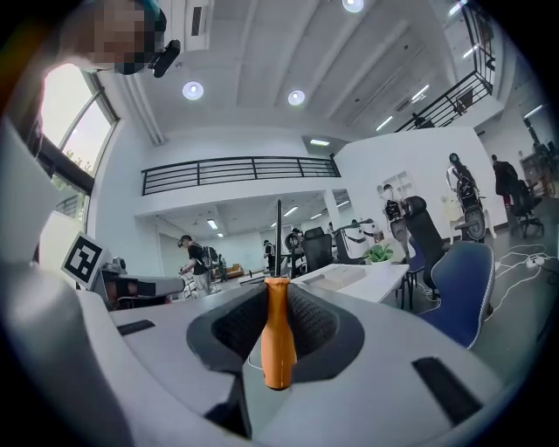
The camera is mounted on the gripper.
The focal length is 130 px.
[request] Guess how far the container seen at column 340, row 276 is from the lens. Round it.
[reply] 0.7 metres.
[request] Find the depth of the surface at column 177, row 202. Round it.
[reply] 2.6 metres.
[request] Which is at a greater distance from the camera, the surface at column 303, row 119 or the surface at column 362, row 198?
[reply] The surface at column 303, row 119.
[request] How far is the surface at column 352, row 129 from me, looking through this camera? Round it.
[reply] 5.5 metres.
[request] What is the depth value of the surface at column 243, row 103? Round it.
[reply] 3.7 metres.
